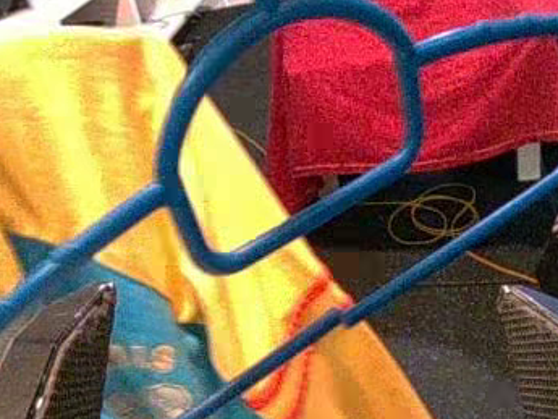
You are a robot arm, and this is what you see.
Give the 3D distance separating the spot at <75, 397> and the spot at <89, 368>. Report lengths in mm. 7 millimeters
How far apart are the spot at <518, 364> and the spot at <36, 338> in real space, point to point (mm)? 77 millimeters
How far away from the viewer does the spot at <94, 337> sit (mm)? 96 millimeters
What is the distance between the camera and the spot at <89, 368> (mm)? 92 millimeters
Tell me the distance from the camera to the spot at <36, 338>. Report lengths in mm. 88 millimeters
